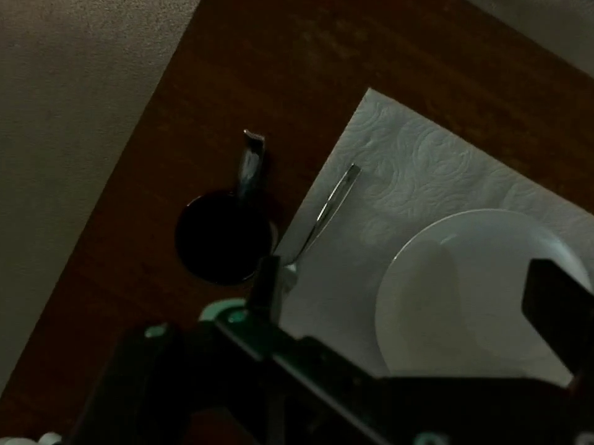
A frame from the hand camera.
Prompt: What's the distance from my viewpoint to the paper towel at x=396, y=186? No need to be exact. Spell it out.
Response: forty-seven centimetres

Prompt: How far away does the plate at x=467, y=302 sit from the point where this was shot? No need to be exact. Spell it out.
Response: forty-seven centimetres

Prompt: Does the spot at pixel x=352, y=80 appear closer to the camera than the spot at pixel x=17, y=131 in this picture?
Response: yes

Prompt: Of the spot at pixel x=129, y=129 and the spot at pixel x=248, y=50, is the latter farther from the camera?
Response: no

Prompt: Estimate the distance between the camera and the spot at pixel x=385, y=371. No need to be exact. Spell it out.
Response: forty-nine centimetres

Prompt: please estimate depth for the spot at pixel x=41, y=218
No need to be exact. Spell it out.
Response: one hundred thirty-four centimetres

